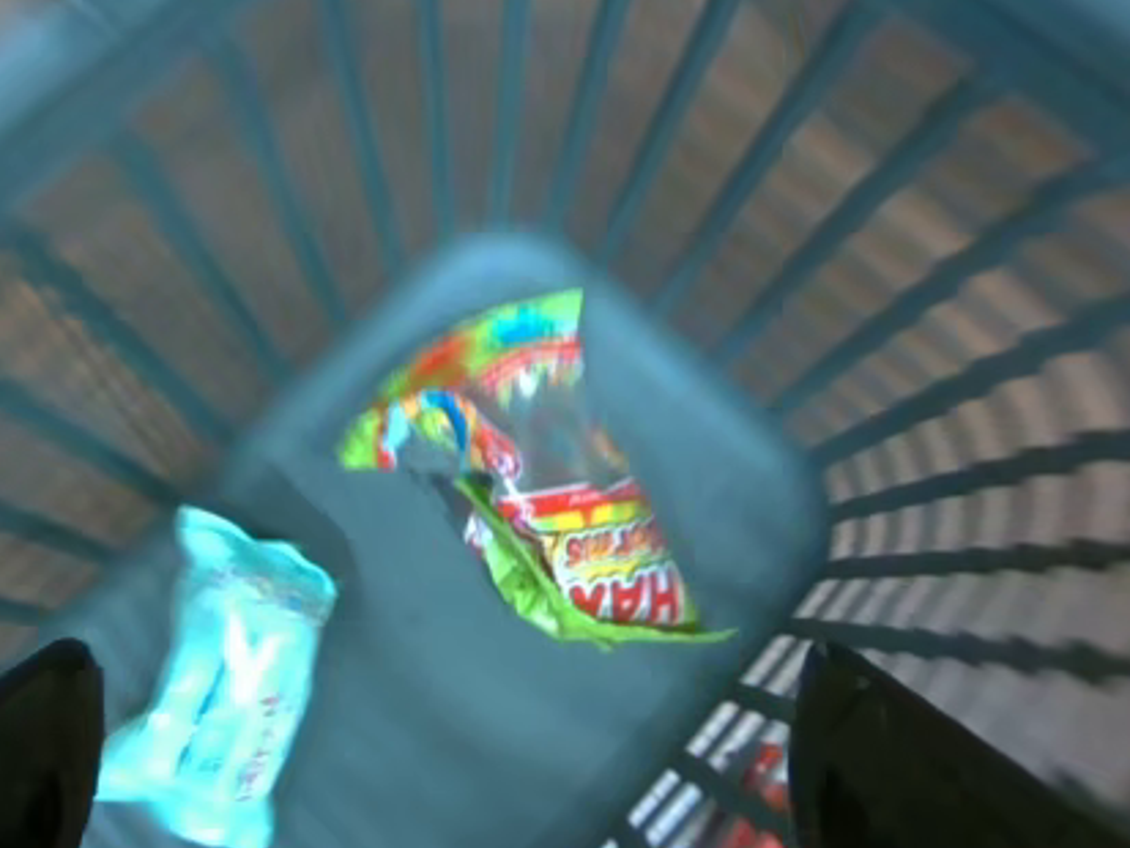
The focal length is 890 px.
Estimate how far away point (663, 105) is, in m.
0.319
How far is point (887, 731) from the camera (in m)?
0.075
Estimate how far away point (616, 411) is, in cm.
43.2
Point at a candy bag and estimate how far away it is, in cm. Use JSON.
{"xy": [482, 419], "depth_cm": 39.4}
